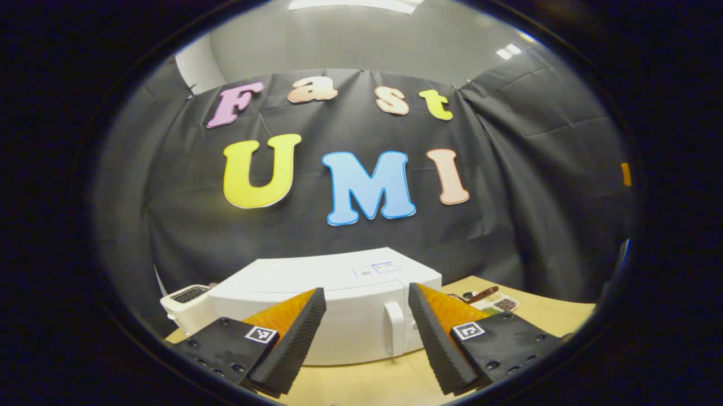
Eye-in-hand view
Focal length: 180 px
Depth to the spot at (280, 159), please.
Seen from the camera, the spot at (280, 159) lies at a depth of 62.4 cm.
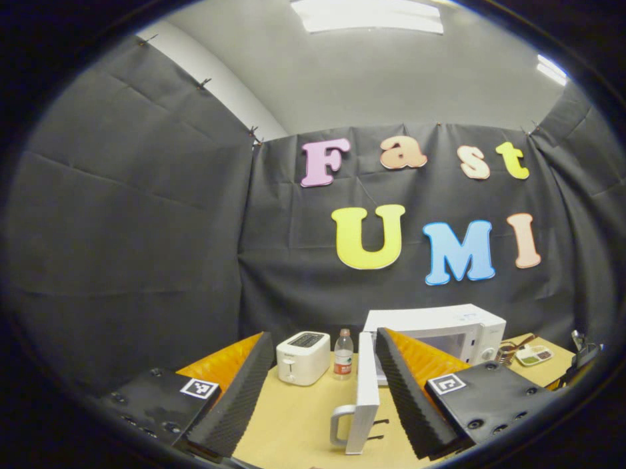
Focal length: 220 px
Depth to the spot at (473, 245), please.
Seen from the camera, the spot at (473, 245) lies at a depth of 79.1 cm.
